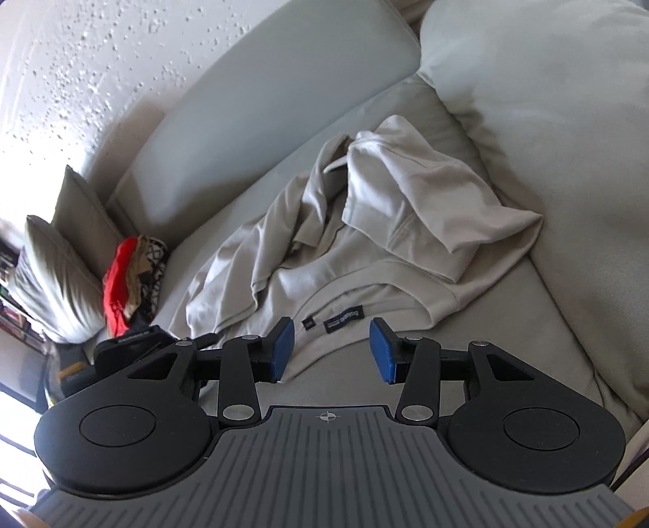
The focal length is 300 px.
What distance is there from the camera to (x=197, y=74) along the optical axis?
55.2 centimetres

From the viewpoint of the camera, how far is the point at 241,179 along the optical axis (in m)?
0.57

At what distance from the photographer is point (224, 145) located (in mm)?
538

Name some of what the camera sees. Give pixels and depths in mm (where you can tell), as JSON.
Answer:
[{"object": "textured white wall", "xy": [81, 69]}, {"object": "light grey sofa seat", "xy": [539, 301], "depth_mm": 128}, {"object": "pale beige T-shirt", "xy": [364, 252], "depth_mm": 218}, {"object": "large cushion", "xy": [560, 113]}]

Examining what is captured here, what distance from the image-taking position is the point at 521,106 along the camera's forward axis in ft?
0.56

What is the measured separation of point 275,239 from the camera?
1.032ft

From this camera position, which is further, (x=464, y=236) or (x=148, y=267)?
(x=148, y=267)

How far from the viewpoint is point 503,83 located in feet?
0.62

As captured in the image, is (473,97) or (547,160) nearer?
(547,160)

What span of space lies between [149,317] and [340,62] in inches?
24.67

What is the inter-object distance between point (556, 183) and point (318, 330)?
0.612ft

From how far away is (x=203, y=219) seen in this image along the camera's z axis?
0.64 metres

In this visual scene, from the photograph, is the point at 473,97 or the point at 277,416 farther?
the point at 473,97

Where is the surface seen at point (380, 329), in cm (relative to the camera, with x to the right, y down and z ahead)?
(1.8, 2.6, 11.0)

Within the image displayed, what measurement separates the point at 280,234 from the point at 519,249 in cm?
23.4

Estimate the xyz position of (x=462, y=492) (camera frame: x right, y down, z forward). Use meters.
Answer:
(0.021, 0.038, 0.035)

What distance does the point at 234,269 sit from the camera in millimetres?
340

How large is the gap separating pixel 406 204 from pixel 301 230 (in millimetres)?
121
